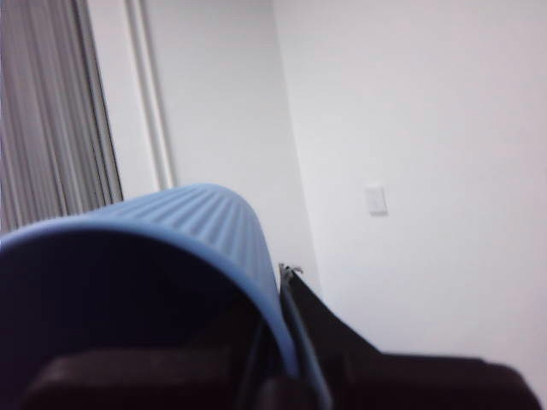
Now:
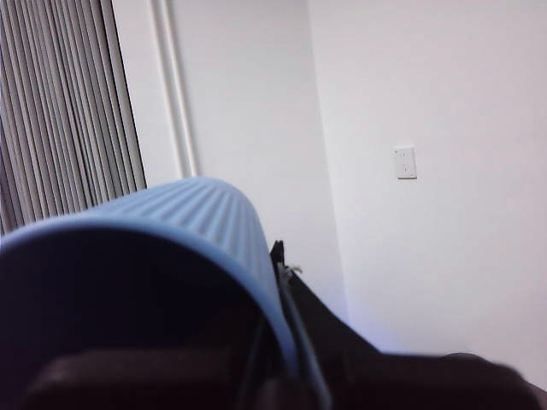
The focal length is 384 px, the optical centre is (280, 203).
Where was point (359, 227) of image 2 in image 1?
[338, 261]
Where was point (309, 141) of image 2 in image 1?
[288, 180]
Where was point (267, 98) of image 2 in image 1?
[246, 142]
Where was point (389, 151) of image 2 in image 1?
[361, 189]
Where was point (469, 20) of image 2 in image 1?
[423, 73]
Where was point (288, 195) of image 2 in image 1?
[269, 232]
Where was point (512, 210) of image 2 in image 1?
[473, 241]
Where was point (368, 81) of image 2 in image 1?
[339, 125]
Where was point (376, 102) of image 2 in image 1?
[347, 145]
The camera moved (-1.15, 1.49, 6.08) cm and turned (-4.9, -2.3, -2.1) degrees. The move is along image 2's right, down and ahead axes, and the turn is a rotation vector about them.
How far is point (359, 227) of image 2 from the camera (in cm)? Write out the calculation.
In image 1: (338, 261)
Lens distortion: small
Without the rotation = (338, 261) rotated by (4.9, 2.3, 2.1) degrees = (352, 230)
Shift in x = 352 - 359 = -7 px, too small to triangulate
Estimated depth ~ 130.9 cm
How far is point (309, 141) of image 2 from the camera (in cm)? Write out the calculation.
In image 1: (288, 180)
Lens distortion: small
Without the rotation = (288, 180) rotated by (4.9, 2.3, 2.1) degrees = (305, 147)
Shift in y = 147 - 141 = 6 px, too small to triangulate
Estimated depth ~ 133.7 cm
